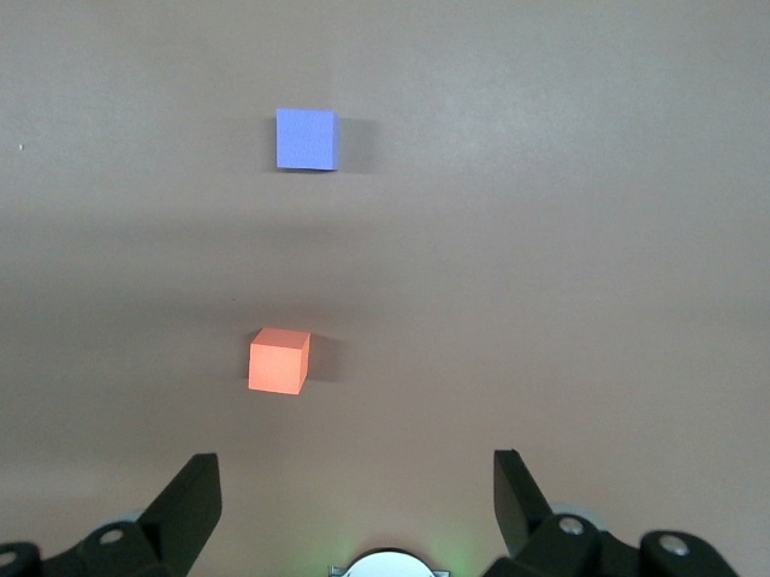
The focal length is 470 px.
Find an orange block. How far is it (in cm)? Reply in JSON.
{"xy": [279, 354], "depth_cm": 55.1}
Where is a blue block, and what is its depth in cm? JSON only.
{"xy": [306, 144], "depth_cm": 48.9}
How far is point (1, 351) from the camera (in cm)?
61.2
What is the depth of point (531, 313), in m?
0.596
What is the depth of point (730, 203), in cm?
55.8
